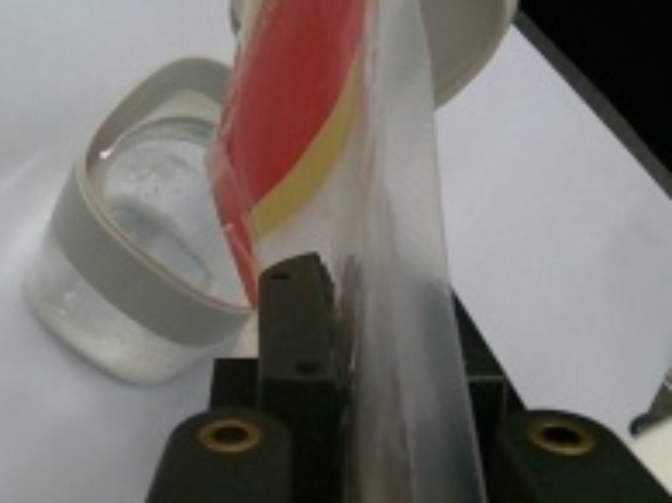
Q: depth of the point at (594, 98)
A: approximately 139.4 centimeters
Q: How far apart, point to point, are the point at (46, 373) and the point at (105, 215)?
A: approximately 10.6 centimeters
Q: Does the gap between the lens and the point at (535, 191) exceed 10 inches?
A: yes
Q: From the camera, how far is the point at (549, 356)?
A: approximately 40.5 centimeters
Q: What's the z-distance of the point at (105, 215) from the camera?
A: approximately 19.9 centimeters
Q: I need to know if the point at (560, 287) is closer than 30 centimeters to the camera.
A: no
